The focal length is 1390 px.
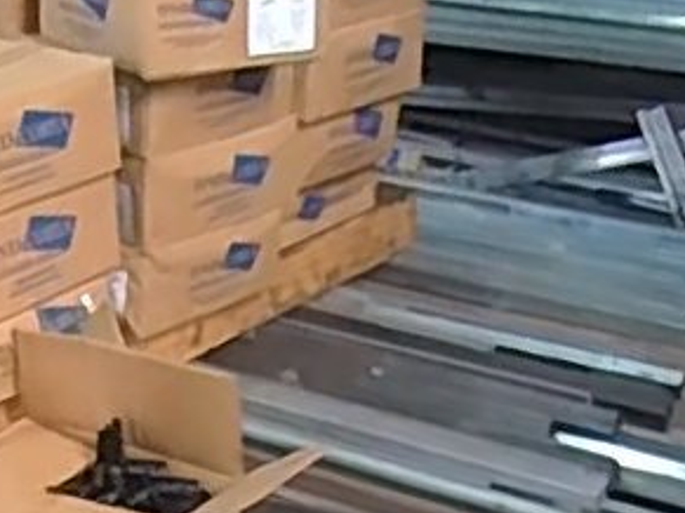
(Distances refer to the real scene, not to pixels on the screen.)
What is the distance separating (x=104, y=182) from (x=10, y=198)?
145 millimetres

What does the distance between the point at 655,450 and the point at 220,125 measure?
0.730 meters

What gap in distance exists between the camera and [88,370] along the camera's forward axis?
158.0cm

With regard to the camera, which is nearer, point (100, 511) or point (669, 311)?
point (100, 511)

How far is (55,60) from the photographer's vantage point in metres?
1.541

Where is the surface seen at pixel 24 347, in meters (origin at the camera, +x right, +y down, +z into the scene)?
(-0.369, 0.105, 1.589)

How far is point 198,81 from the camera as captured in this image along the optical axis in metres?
1.762

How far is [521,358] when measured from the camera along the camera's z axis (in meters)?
2.079

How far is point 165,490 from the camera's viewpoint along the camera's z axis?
1.567m

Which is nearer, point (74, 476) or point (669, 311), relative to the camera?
point (74, 476)

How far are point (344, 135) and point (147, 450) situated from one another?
0.717 meters

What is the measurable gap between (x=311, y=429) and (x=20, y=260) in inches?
17.94

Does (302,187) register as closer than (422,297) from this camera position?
Yes

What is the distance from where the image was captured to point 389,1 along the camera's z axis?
2060 mm

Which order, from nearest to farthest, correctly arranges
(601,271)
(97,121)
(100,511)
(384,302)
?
(100,511) < (97,121) < (384,302) < (601,271)

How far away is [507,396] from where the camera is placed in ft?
6.399

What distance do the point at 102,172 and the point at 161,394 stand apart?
290mm

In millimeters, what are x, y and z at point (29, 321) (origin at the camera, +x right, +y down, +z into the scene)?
(-369, 76, 1613)

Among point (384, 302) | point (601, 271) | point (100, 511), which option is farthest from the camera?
point (601, 271)

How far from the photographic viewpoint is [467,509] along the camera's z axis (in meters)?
1.721

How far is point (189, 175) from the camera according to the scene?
5.952 feet

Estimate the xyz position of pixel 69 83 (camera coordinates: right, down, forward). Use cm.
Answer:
(-31.1, -19.8, 156.6)

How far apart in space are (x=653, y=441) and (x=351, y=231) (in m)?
0.616
